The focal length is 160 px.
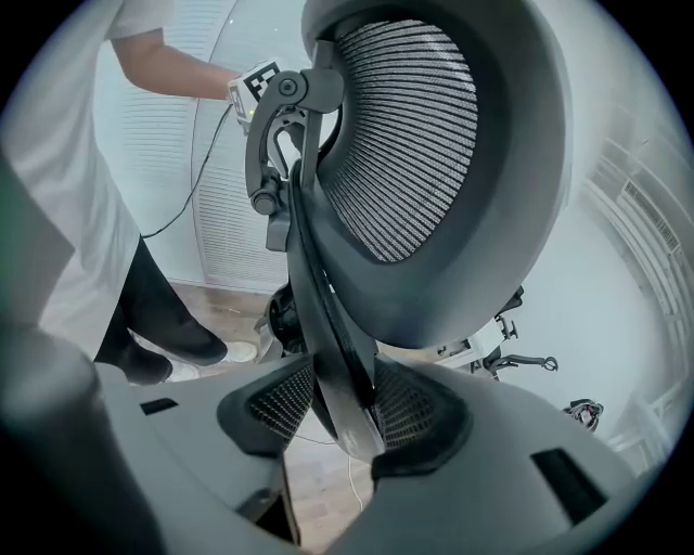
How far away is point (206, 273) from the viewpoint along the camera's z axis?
0.955 m

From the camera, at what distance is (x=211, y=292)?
1.051 metres

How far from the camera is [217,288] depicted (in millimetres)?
1089

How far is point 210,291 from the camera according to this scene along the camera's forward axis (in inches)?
41.33
